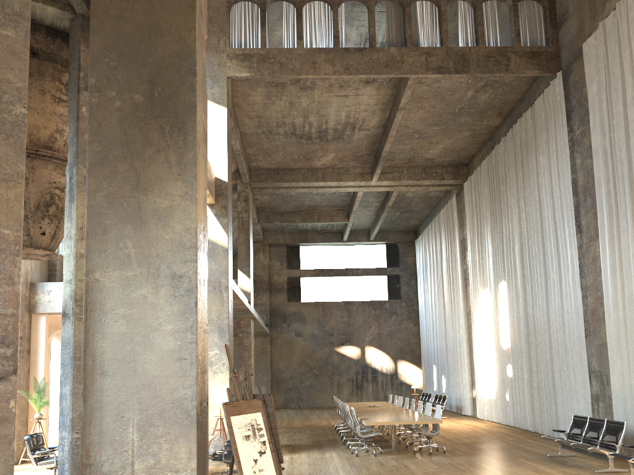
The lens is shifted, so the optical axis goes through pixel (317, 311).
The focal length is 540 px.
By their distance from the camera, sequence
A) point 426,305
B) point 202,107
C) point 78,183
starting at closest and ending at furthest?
point 202,107 < point 78,183 < point 426,305

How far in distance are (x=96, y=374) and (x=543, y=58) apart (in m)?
12.8

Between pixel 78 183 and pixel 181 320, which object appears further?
pixel 78 183

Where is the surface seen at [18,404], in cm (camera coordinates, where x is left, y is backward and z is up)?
(650, -1187, -204)

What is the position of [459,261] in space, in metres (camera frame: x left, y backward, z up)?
(-5.52, -21.13, 1.93)

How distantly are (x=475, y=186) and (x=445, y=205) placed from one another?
391cm

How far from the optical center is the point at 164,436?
513 centimetres

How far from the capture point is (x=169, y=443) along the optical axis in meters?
5.12

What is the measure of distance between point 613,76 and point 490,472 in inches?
315

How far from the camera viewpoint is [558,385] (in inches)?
521

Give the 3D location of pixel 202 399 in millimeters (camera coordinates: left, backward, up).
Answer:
(1144, -5419, -886)

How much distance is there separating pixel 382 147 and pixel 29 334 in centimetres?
1163

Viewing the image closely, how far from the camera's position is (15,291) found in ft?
15.3

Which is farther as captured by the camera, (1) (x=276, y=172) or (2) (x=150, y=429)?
(1) (x=276, y=172)

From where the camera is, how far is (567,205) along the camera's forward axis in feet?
41.3

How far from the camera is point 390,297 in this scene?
96.1 feet

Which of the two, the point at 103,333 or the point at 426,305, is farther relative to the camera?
the point at 426,305

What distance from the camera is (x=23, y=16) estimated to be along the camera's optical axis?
4950 mm

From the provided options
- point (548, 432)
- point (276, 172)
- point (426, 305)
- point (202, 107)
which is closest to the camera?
point (202, 107)

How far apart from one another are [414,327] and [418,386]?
316 centimetres

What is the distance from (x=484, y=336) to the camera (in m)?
18.2

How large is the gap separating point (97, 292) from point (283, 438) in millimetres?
10816

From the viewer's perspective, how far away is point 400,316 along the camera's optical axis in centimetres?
2920
